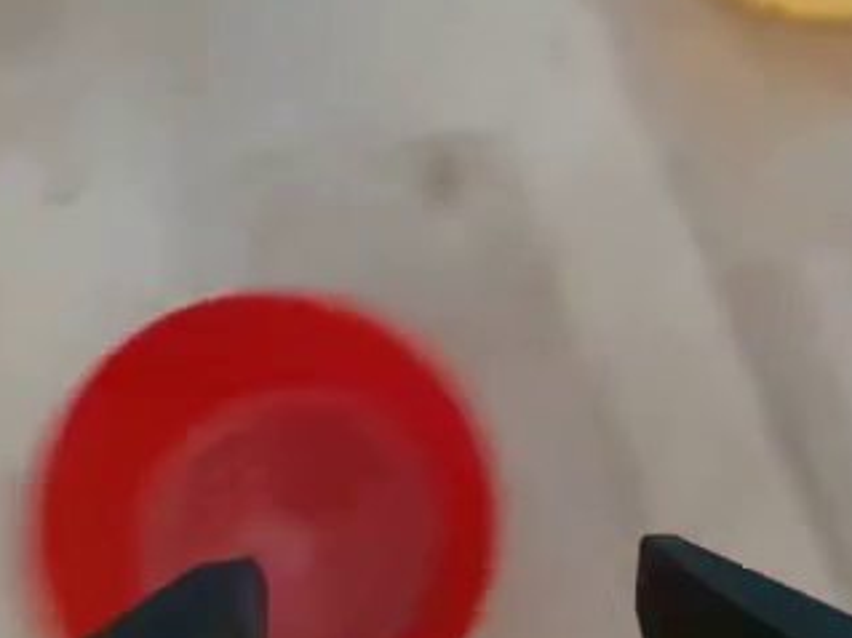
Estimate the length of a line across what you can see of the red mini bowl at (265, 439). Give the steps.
Physical span ≈ 12.8 cm
Edge pixels: (79, 395), (470, 627)
Apparent span = √((470 - 79)² + (627 - 395)²) = 455 px
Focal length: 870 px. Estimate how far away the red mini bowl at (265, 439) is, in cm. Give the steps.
Distance from the camera = focal length × physical span / apparent span = 870 × 12.8 / 455 = 24.5 cm
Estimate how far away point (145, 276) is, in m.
0.29
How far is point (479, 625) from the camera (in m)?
0.25
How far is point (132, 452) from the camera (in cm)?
25.4
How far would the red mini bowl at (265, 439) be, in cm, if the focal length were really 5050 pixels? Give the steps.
Distance from the camera = focal length × physical span / apparent span = 5050 × 12.8 / 455 = 142.1 cm
